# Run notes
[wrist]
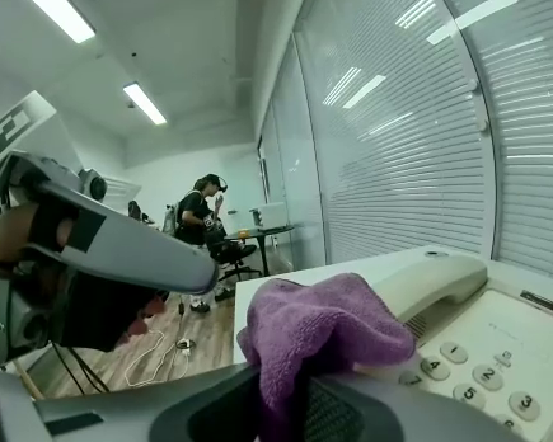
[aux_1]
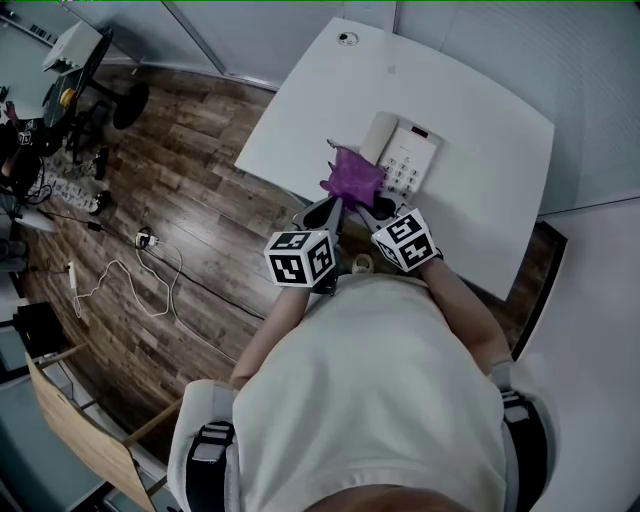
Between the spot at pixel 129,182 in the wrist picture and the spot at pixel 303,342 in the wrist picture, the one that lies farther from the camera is the spot at pixel 129,182 in the wrist picture.
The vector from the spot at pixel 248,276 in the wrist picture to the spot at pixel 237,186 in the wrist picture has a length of 2.38 metres.
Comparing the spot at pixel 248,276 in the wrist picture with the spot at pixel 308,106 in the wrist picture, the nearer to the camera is the spot at pixel 308,106 in the wrist picture.
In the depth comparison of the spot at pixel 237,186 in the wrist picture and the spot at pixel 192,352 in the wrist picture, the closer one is the spot at pixel 192,352 in the wrist picture.
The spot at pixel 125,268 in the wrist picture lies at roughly 0.07 metres from the camera.
